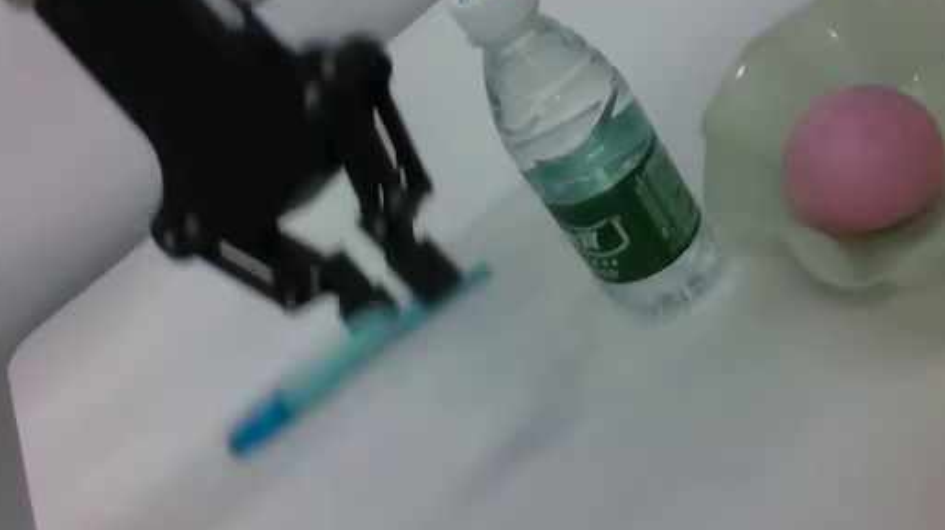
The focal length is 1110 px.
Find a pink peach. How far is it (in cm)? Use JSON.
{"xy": [861, 160], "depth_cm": 44.5}
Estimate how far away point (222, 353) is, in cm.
68.5
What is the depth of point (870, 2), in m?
0.529
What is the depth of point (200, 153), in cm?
37.1
